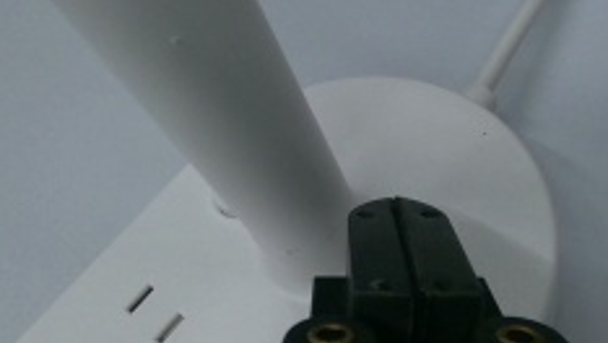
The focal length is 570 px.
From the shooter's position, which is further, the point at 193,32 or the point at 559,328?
the point at 559,328

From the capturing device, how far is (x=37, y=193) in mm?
217

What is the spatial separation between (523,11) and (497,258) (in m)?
0.098

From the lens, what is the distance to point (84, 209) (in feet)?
0.668

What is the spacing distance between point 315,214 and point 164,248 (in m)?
0.056

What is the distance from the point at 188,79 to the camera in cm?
7.5

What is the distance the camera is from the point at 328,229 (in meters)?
0.092

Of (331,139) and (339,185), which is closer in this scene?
(339,185)

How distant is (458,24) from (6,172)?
0.182 meters

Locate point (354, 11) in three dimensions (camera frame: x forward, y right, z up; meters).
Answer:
(0.213, 0.019, 0.059)

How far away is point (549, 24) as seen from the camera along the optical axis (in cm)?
17.8

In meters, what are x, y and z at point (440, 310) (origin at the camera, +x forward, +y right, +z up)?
(0.070, 0.017, -0.018)

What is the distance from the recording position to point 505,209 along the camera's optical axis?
117mm

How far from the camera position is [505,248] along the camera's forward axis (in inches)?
4.38

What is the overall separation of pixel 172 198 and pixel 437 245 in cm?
8.7

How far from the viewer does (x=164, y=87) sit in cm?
7.6

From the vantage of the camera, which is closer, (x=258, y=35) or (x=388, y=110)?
(x=258, y=35)

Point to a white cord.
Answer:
[541, 1]
